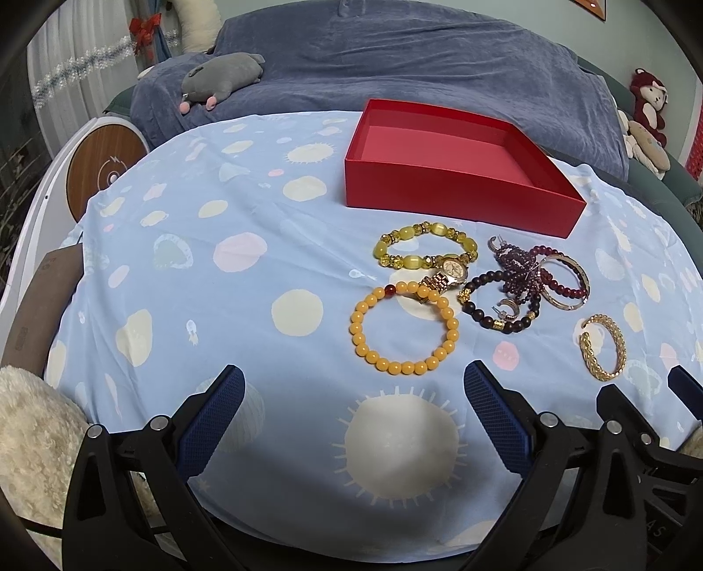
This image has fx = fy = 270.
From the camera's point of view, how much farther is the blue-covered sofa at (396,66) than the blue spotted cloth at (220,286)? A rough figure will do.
71 centimeters
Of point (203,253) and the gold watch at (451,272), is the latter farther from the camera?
no
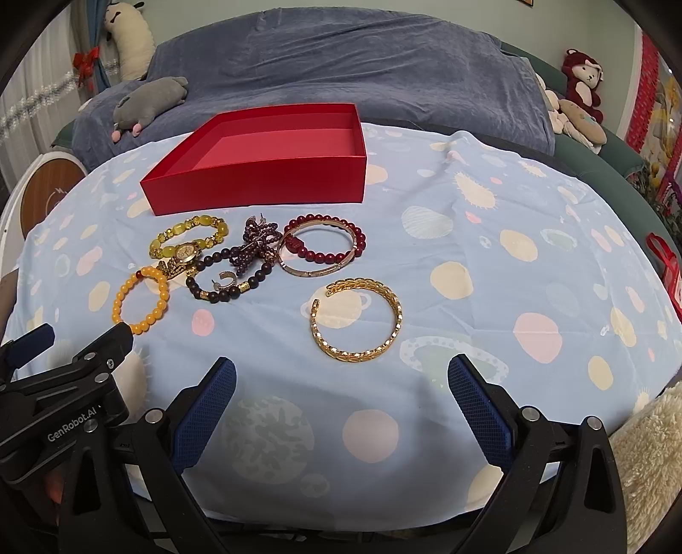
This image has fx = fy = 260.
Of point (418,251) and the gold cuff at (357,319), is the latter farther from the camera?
no
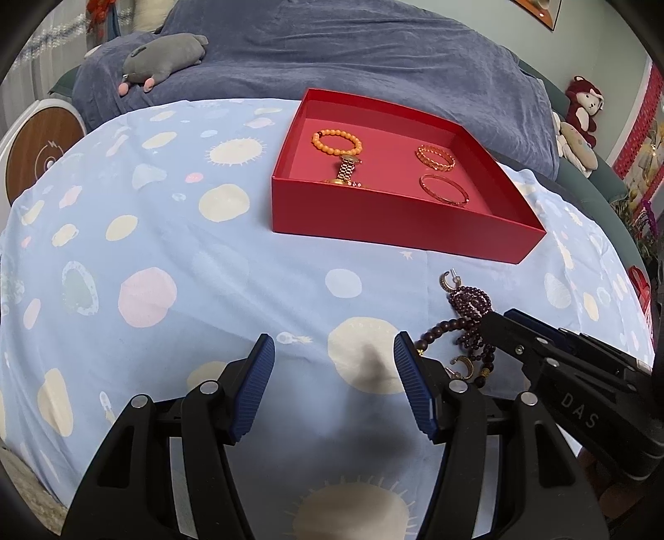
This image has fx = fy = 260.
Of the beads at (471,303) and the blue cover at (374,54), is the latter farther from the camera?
yes
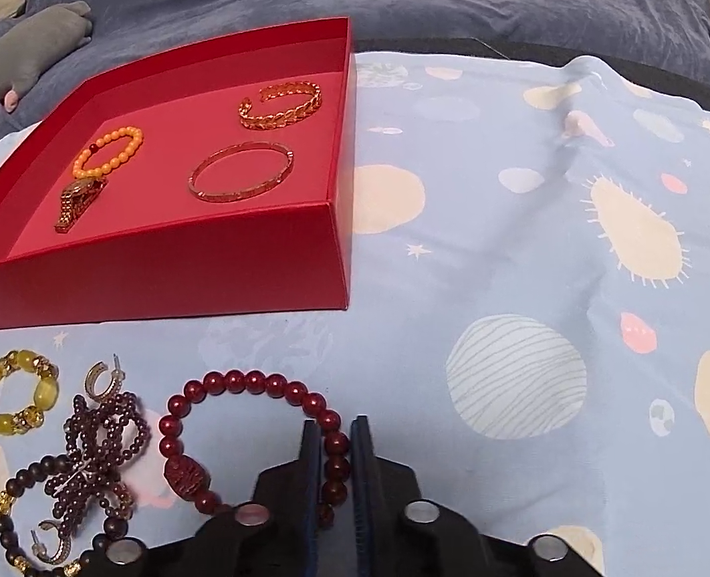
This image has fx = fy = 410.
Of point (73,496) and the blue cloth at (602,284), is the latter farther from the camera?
yes
